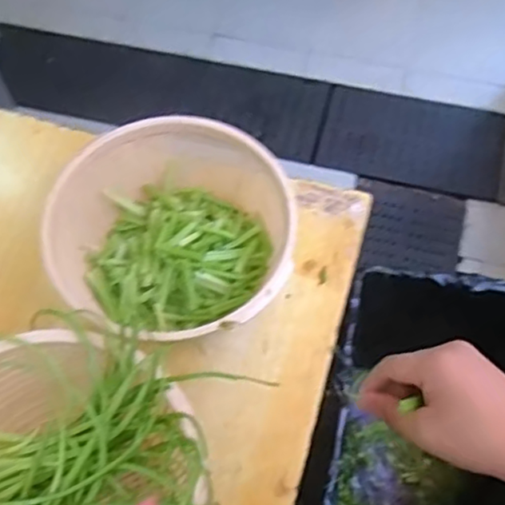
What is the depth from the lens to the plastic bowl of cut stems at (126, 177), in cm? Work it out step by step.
Edges: (41, 228), (297, 228)
Physical size across the view: about 29.9 cm
Size in pixels = 297 - 41 = 256 px
Focal length: about 610 px
Distance = focal length * physical size / size in pixels = 610 * 29.9 / 256 = 71.2 cm
